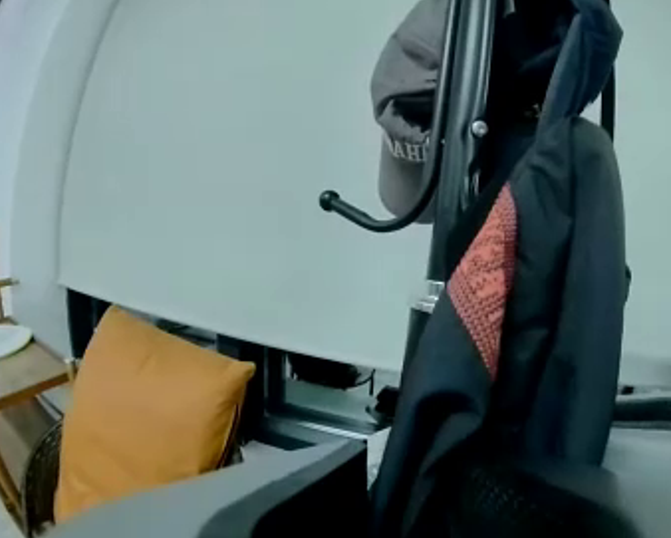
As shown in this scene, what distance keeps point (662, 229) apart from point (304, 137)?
80.2cm

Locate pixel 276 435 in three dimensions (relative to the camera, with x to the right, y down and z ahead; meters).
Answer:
(-0.196, 0.493, 0.844)

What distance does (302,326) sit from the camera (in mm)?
666

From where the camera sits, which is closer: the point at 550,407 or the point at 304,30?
the point at 550,407

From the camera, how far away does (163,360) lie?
533 millimetres

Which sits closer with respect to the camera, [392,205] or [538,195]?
[538,195]

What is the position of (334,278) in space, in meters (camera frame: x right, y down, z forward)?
(-0.003, 0.020, 0.635)

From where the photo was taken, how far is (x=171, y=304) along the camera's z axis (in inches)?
32.33

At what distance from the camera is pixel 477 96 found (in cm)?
18.0

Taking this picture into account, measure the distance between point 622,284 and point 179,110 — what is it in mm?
1024

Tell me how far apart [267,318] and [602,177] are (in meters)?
0.690

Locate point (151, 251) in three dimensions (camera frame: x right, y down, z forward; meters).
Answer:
(-0.528, -0.057, 0.846)

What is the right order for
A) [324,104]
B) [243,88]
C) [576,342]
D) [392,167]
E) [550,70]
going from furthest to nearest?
[243,88], [324,104], [392,167], [550,70], [576,342]

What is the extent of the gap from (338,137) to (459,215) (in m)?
0.506

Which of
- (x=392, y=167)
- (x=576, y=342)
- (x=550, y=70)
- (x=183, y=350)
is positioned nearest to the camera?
(x=576, y=342)

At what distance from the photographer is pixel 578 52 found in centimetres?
13.5

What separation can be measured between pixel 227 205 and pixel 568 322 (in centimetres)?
76.1

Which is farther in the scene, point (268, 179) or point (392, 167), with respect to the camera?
point (268, 179)

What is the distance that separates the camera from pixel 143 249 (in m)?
0.861

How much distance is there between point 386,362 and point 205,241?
0.530 meters

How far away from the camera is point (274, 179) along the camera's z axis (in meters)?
0.684

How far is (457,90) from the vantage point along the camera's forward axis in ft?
0.638

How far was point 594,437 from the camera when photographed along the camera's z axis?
0.191 ft
